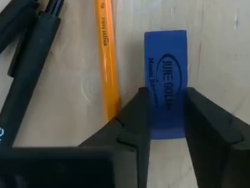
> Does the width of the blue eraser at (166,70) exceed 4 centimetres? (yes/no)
No.
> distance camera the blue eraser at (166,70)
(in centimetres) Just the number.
9.9
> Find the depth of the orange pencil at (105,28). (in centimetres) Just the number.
10.2
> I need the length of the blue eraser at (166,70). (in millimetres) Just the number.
47
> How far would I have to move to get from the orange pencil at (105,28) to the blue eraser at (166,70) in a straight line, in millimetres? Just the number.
33
